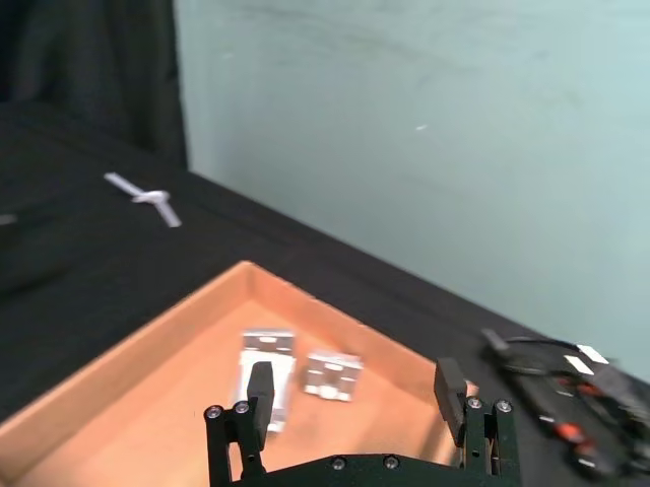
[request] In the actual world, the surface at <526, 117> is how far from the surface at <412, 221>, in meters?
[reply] 0.252 m
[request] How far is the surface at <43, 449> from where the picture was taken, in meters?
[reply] 0.230 m
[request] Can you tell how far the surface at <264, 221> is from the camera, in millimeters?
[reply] 458 mm
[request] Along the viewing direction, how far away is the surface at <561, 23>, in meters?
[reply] 0.487 m
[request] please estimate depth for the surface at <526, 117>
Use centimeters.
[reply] 55.3 cm
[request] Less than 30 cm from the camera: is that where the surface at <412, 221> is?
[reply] No
